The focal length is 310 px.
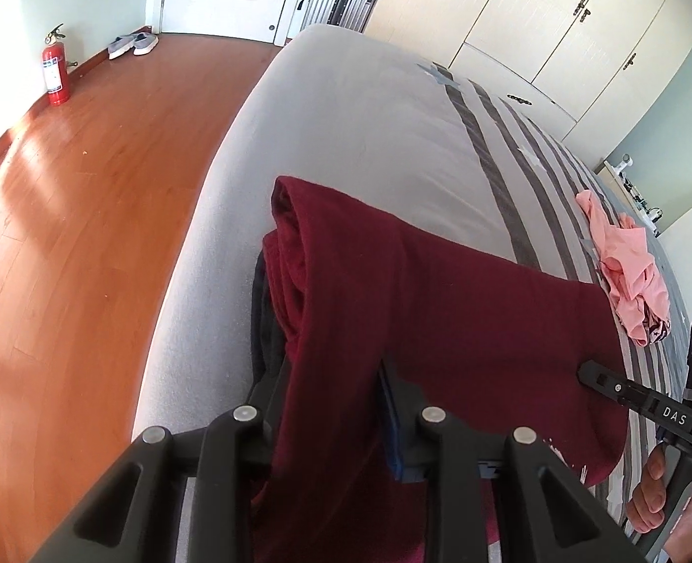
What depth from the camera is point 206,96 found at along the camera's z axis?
36.61 inches

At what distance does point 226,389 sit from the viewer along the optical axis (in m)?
0.116

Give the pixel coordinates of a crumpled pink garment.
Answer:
(631, 267)

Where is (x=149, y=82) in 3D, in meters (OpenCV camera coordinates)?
(-0.842, -0.841, 0.882)

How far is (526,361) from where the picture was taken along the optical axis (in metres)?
0.170

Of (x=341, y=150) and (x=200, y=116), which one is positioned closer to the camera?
(x=341, y=150)

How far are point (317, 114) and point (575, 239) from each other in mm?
376

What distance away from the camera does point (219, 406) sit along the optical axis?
0.366 ft

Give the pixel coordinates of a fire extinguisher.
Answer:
(56, 71)

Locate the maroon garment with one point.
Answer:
[471, 306]

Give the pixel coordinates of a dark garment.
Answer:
(267, 327)

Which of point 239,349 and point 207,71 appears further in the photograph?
point 207,71

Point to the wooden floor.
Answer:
[73,227]

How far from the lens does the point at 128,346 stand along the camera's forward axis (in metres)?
0.491

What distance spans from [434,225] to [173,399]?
0.206 metres

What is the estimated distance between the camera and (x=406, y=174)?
247mm

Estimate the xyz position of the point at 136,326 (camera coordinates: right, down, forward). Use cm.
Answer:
(-43.3, 9.9, 51.6)

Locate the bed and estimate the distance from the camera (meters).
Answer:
(357, 137), 0.250 meters

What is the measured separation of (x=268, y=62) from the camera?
1.207 meters

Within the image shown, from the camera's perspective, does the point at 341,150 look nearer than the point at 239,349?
No

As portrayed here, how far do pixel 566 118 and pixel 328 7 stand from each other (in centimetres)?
126.9

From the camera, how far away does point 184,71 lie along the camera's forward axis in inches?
38.79

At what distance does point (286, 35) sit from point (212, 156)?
3.686 feet
